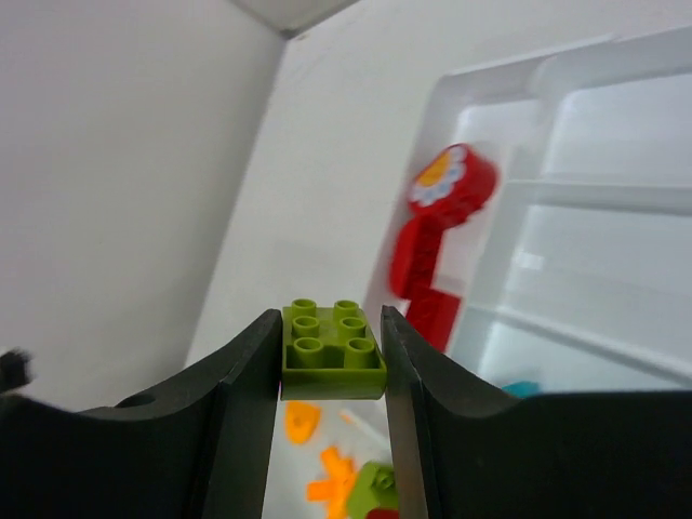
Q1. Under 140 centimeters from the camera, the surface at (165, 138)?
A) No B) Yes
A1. B) Yes

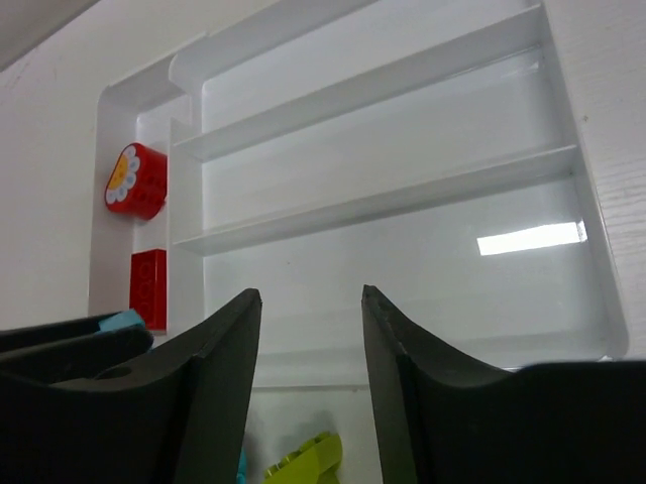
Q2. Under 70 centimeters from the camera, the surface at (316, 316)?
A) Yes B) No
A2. A) Yes

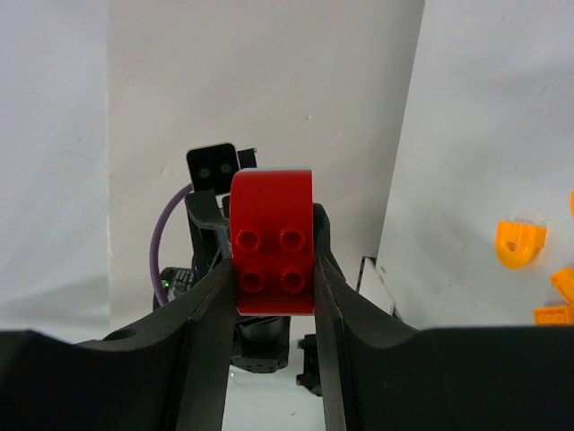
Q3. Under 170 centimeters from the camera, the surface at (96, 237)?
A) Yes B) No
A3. A) Yes

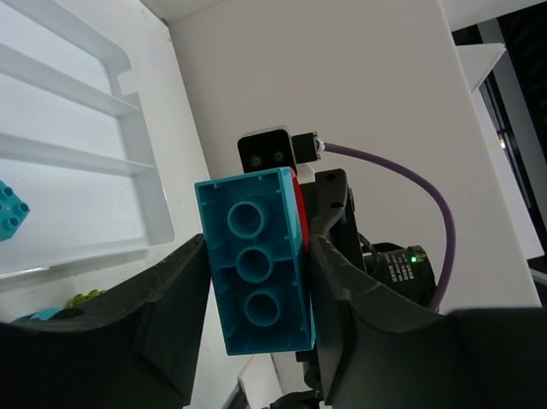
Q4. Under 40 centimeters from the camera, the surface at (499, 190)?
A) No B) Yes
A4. A) No

